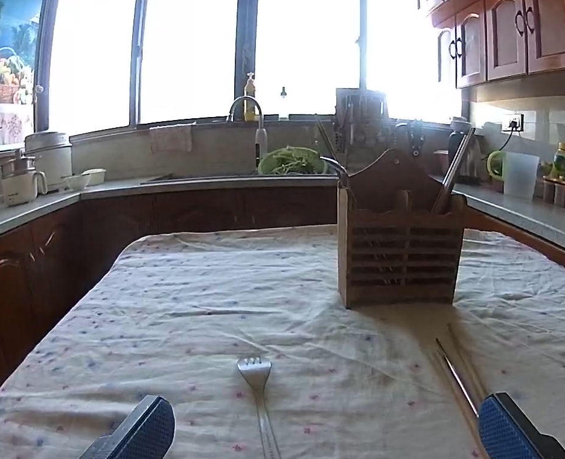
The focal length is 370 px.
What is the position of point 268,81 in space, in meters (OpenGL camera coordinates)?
(-0.091, 0.838, -1.994)

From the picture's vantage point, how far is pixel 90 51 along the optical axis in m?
1.938

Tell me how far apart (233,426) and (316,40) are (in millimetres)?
2138

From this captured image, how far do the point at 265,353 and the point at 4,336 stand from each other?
3.275ft

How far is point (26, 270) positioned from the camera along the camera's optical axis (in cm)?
102.1

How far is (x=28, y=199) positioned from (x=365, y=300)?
1464mm

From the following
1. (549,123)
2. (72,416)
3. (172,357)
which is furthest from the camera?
(549,123)

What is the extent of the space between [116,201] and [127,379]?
4.117ft

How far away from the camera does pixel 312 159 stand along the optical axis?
1643mm

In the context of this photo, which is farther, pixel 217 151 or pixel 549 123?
pixel 217 151

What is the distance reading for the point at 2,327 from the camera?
854 mm

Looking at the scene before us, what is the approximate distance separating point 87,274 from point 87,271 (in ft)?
0.033

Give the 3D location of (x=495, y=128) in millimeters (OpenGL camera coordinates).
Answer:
(1118, 589, -1728)

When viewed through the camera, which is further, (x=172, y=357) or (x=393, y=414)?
(x=172, y=357)

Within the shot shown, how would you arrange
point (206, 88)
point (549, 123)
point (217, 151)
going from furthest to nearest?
point (206, 88) > point (217, 151) > point (549, 123)

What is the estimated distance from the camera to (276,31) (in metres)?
1.952

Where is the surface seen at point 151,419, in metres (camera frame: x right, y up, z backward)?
(-0.038, -0.051, -0.089)

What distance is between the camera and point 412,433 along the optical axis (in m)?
0.216

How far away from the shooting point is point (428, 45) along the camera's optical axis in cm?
184.8

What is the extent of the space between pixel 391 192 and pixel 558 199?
949 millimetres

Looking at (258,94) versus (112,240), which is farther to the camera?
(258,94)

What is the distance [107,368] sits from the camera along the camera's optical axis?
0.299 metres

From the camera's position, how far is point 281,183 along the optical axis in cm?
137.9
